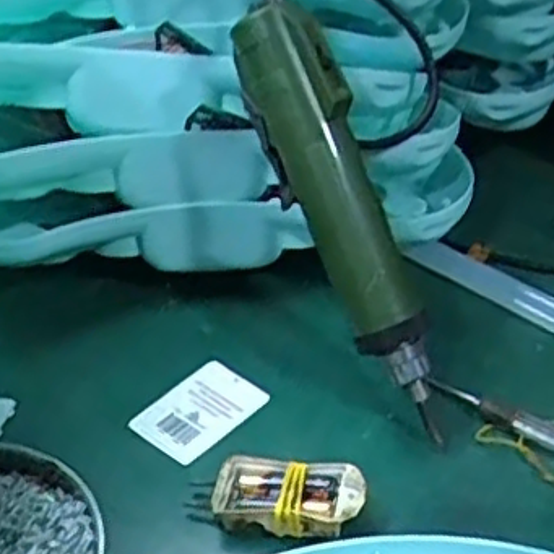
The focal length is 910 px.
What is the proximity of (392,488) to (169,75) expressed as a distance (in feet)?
0.839

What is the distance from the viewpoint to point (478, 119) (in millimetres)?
577

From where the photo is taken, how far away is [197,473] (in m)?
0.477

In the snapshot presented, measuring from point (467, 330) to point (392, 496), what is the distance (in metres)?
0.131

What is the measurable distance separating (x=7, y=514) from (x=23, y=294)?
0.184m

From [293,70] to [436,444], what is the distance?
209mm

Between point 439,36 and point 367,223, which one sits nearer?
point 367,223

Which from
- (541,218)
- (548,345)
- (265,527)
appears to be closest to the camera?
(265,527)

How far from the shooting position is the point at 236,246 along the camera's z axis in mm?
558

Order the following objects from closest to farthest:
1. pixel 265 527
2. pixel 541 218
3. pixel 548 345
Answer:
pixel 265 527 < pixel 548 345 < pixel 541 218

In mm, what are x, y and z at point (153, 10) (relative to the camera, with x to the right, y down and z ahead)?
(-71, -153, 532)

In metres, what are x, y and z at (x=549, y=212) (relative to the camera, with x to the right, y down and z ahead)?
(0.183, -0.043, 0.605)

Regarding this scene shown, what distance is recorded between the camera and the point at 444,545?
1.187 feet

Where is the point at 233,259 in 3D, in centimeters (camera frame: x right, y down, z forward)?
(-2.7, -1.1, 56.8)

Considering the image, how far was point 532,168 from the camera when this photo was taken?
23.97 inches

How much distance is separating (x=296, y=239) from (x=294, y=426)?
11.3 centimetres

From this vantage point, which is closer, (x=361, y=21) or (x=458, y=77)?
(x=361, y=21)

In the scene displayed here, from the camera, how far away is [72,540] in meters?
0.383

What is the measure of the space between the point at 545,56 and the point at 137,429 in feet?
1.095

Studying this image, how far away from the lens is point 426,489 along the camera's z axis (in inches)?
18.19

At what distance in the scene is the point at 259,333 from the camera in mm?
547

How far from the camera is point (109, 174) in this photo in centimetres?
53.1

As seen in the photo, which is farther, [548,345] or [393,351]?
[548,345]
